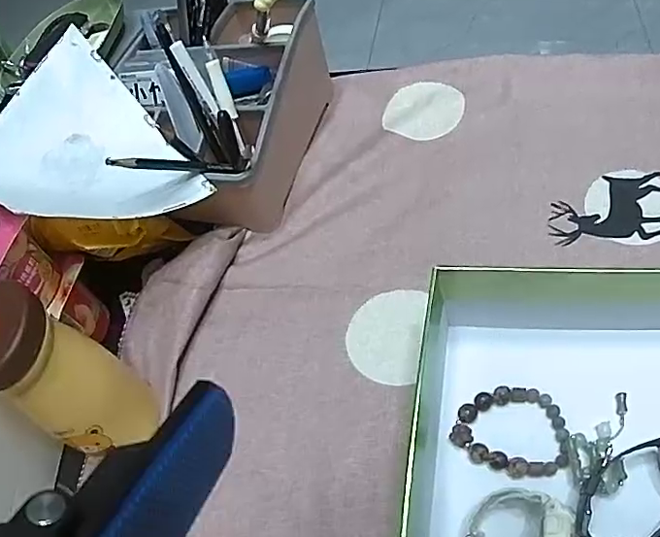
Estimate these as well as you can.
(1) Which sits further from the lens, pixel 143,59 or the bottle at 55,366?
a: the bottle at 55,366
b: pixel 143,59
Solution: b
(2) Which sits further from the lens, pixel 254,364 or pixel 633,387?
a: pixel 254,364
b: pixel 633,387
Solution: a
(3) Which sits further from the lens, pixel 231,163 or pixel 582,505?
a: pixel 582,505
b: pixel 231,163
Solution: b
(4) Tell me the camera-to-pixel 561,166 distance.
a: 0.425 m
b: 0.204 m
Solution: a
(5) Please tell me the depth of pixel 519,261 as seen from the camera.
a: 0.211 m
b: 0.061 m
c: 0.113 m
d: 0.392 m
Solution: d
